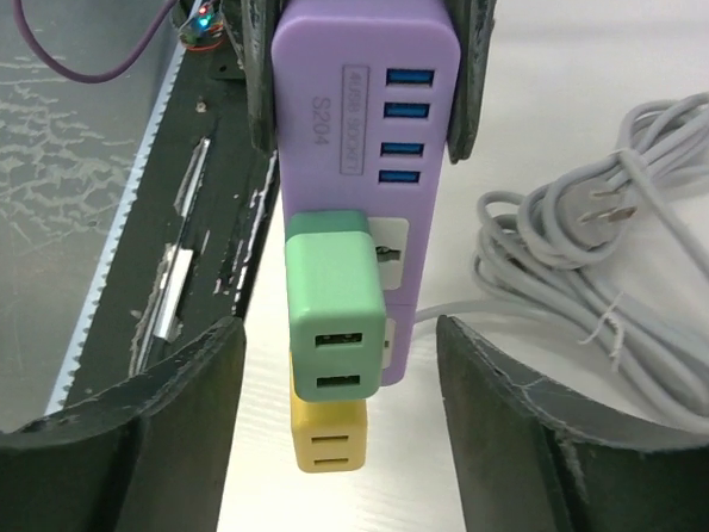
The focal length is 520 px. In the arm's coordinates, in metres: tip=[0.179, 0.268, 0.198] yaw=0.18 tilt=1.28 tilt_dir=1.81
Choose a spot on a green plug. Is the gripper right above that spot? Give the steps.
Green plug: at (334, 299)
Spot straight below the gripper: (338, 325)
Offset right in the picture ≈ 0.002 m
Offset up in the picture ≈ 0.004 m
Picture right, in the arm's axes = (cos(yaw), sin(yaw)) = (cos(0.18), sin(0.18)) = (0.984, 0.179)
Picture up, in the arm's axes = (-sin(yaw), cos(yaw)) = (-0.179, 0.984)
Move = offset right × picture right + offset up × picture up = 0.002 × (0.984, 0.179) + 0.004 × (-0.179, 0.984) = (0.001, 0.004) m
Goal = tip + move = (0.179, 0.268) + (0.001, 0.004) = (0.180, 0.272) m
Distance to move = √(0.001² + 0.004²) = 0.004 m
Lined up (within 0.02 m)? 0.004 < 0.02, so yes
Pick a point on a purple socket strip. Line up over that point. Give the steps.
Purple socket strip: at (366, 87)
Spot straight below the gripper: (338, 325)
Offset right in the picture ≈ 0.014 m
Offset up in the picture ≈ 0.056 m
Picture right, in the arm's axes = (cos(yaw), sin(yaw)) = (cos(0.18), sin(0.18)) = (0.984, 0.179)
Picture up, in the arm's axes = (-sin(yaw), cos(yaw)) = (-0.179, 0.984)
Move = offset right × picture right + offset up × picture up = 0.014 × (0.984, 0.179) + 0.056 × (-0.179, 0.984) = (0.004, 0.058) m
Goal = tip + move = (0.179, 0.268) + (0.004, 0.058) = (0.183, 0.326) m
Distance to move = √(0.004² + 0.058²) = 0.058 m
Lined up before moving (within 0.02 m)? 0.058 ≥ 0.02, so no
